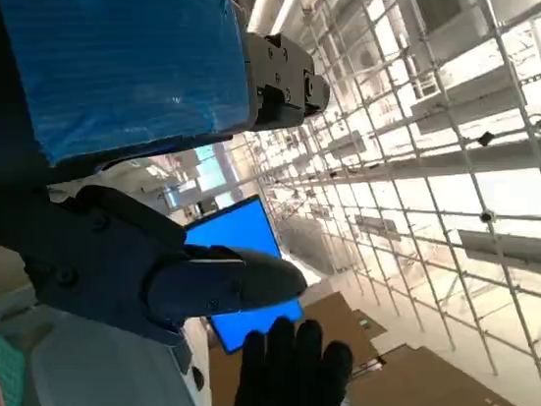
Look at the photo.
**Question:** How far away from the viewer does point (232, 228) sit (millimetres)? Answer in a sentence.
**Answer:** Seen from the camera, point (232, 228) lies at a depth of 1402 millimetres.

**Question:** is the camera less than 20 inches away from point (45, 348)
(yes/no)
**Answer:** no

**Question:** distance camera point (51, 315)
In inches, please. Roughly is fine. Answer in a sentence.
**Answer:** The z-distance from the camera to point (51, 315) is 42 inches.

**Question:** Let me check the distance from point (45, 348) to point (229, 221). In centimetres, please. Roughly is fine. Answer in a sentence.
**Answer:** The estimated distance from point (229, 221) to point (45, 348) is 68 centimetres.

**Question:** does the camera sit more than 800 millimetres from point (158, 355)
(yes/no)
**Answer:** yes

